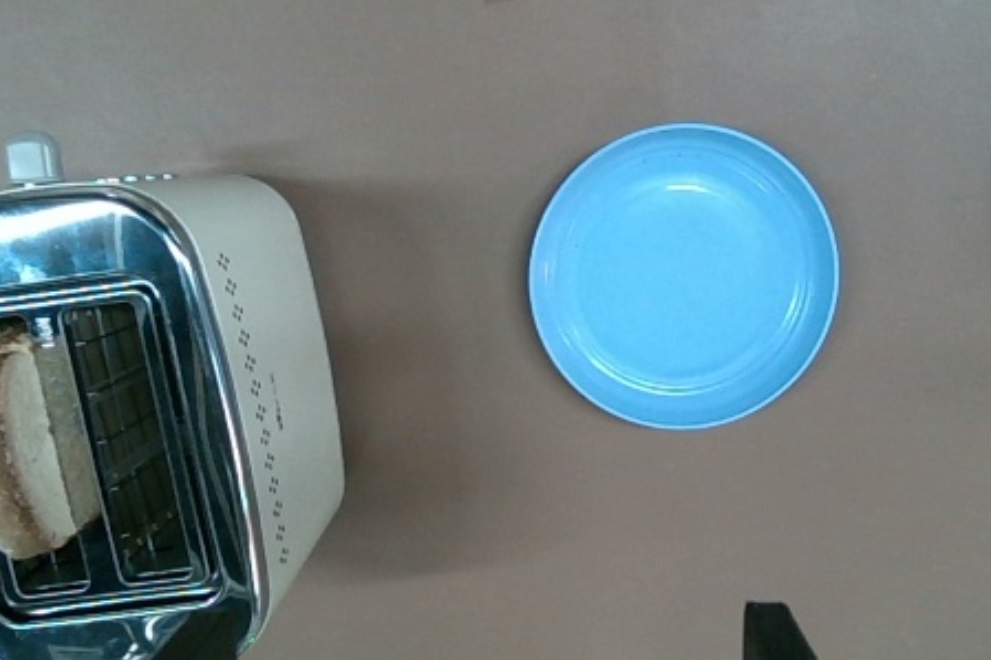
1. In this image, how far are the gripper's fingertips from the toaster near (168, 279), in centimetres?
About 28.9 cm
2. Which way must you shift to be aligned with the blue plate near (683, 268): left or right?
Right
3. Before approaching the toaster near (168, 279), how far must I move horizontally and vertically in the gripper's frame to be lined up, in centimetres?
Left by 16.5 cm, up by 5.1 cm
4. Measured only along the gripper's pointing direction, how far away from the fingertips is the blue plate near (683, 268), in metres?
About 0.406 m
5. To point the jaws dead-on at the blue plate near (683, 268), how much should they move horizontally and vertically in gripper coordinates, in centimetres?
Right by 9.7 cm, up by 4.7 cm
